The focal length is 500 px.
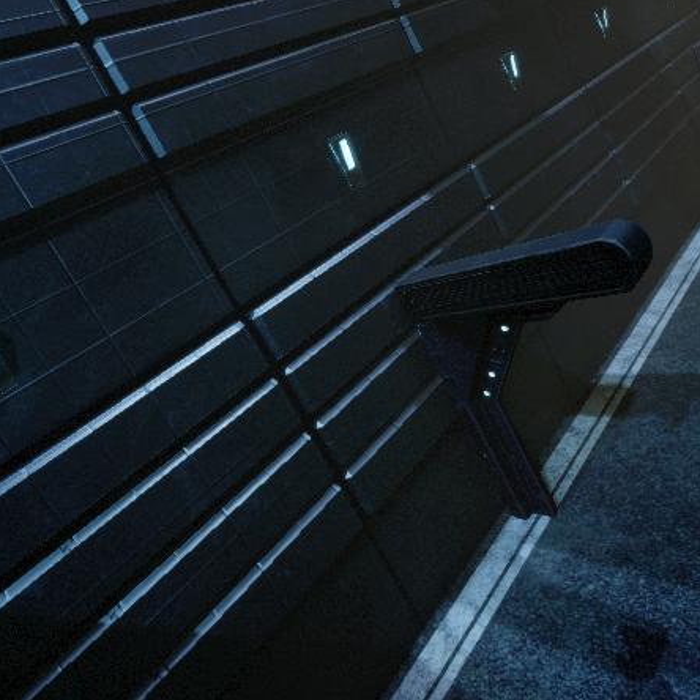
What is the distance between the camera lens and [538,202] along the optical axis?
1153 centimetres

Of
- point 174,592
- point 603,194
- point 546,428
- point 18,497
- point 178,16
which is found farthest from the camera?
point 603,194

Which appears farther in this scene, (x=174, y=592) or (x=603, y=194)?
(x=603, y=194)

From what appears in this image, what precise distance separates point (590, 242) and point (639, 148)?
11.4m

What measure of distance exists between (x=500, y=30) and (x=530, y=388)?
830cm

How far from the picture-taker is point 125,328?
6.05m

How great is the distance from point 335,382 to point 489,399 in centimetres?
289

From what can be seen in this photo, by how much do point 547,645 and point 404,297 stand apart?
17.5 ft

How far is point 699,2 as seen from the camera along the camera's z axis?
2008cm

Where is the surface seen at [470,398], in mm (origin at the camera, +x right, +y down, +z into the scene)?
(2018, 766, 9064)

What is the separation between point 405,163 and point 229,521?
22.4ft

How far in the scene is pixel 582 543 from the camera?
8.97m

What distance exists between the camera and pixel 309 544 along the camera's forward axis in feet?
24.0

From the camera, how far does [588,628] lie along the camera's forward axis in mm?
7758

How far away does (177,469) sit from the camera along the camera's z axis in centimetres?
619

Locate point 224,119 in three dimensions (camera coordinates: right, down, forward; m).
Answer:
(-1.81, -3.33, 6.79)

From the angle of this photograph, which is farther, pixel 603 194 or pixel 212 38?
pixel 603 194

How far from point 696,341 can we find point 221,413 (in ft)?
35.8

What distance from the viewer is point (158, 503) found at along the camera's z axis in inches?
238

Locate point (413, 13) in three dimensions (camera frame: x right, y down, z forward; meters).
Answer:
(1.25, -6.67, 9.48)

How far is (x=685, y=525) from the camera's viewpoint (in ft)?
27.7

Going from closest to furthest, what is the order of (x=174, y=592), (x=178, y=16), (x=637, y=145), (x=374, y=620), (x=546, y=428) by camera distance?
(x=174, y=592) → (x=178, y=16) → (x=374, y=620) → (x=546, y=428) → (x=637, y=145)

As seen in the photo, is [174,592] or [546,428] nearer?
[174,592]
